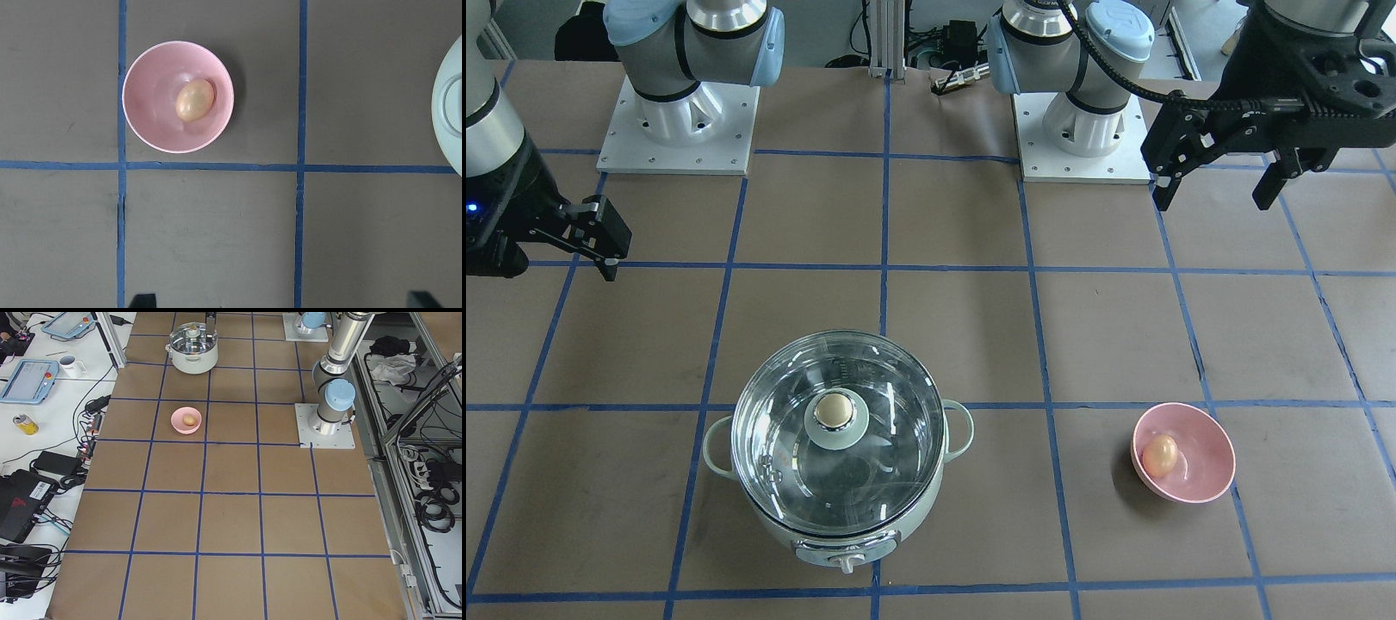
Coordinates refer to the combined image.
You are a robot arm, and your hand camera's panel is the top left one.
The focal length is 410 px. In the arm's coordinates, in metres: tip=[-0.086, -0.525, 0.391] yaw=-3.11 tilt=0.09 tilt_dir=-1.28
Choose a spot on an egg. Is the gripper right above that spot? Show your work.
Egg: at (194, 100)
Where the gripper would land: (263, 192)
Error right in the image ~ -0.085 m
Error up in the image ~ 0.120 m
Image right, in the arm's axes = (cos(yaw), sin(yaw)) = (cos(-3.11), sin(-3.11)) = (-1.000, -0.032)
Image up, in the arm's axes = (-sin(yaw), cos(yaw)) = (0.032, -1.000)
Move = error right * image right + error up * image up = -0.085 * (-1.000, -0.032) + 0.120 * (0.032, -1.000) = (0.089, -0.117) m
Target = tip + move = (-0.086, -0.525) + (0.089, -0.117) = (0.003, -0.642) m
Distance to move = sqrt(0.089**2 + (-0.117)**2) = 0.147 m
Lined up (within 0.02 m)? 0.147 >= 0.02, so no
